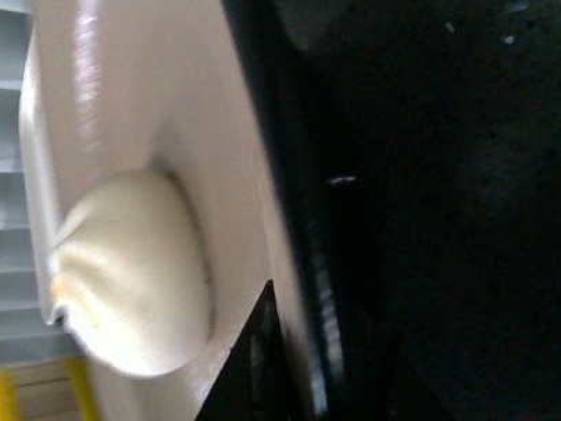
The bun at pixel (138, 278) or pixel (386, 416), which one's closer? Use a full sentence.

Depth-wise, of pixel (386, 416) and the bun at pixel (138, 278), the nearer is pixel (386, 416).

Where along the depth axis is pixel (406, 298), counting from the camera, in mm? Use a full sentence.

Pixel (406, 298) sits 136 mm from the camera.

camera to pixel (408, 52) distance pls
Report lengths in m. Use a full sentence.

In camera coordinates, pixel (408, 52) has a depth of 0.131 m.

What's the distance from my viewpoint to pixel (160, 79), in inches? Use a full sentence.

Seen from the camera, pixel (160, 79) lies at a depth of 6.1 in.

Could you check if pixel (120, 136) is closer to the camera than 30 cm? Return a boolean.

True

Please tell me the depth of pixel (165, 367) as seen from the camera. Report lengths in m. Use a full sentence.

The estimated depth of pixel (165, 367) from the camera is 0.151 m.

